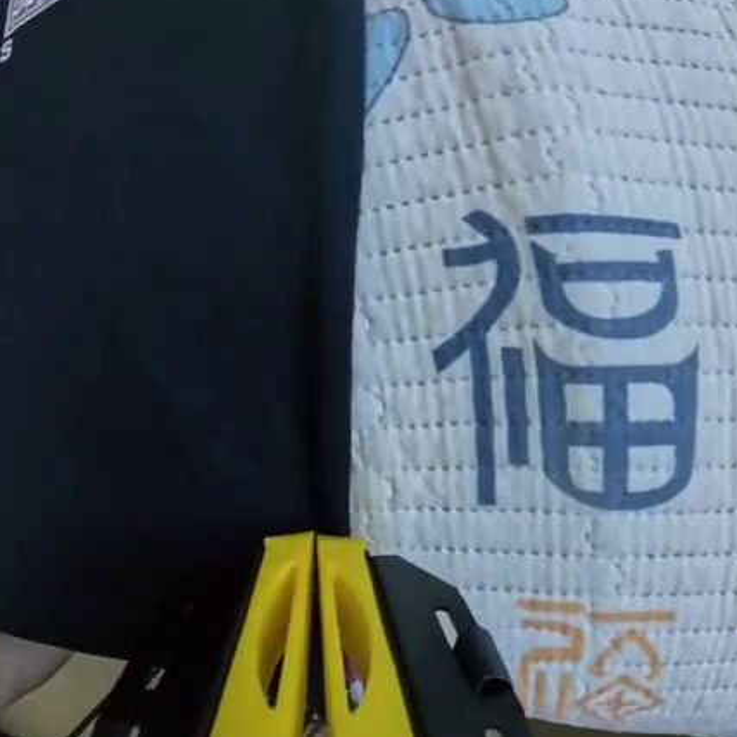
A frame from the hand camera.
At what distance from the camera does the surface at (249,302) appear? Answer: The surface at (249,302) sits about 16.3 cm away.
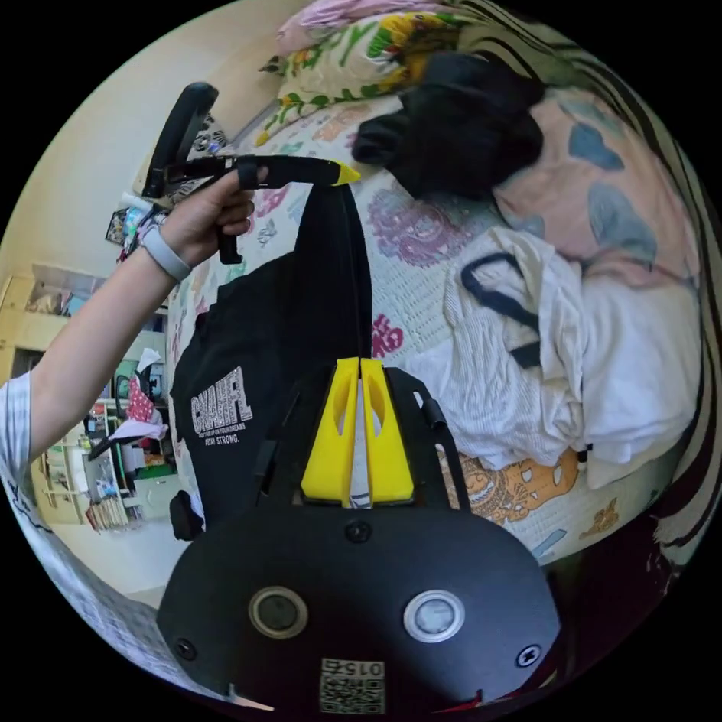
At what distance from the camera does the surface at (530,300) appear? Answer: The surface at (530,300) sits about 14.6 cm away.
